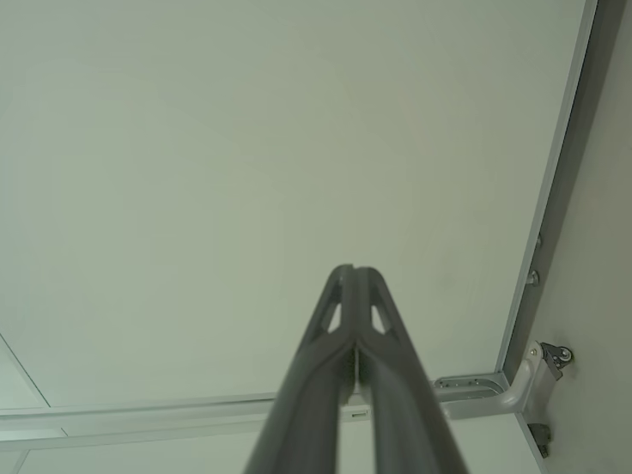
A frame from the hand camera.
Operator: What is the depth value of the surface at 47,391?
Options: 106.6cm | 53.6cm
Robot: 106.6cm
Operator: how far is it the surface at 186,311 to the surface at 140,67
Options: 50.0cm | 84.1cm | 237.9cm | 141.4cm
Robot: 50.0cm
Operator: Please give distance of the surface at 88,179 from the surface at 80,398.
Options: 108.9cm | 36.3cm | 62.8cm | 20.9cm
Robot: 62.8cm
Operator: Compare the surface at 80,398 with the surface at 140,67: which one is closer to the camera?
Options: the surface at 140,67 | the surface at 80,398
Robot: the surface at 140,67
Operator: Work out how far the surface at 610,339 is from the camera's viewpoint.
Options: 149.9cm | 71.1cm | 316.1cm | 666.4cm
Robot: 71.1cm
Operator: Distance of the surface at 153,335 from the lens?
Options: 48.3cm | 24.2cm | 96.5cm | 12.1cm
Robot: 96.5cm
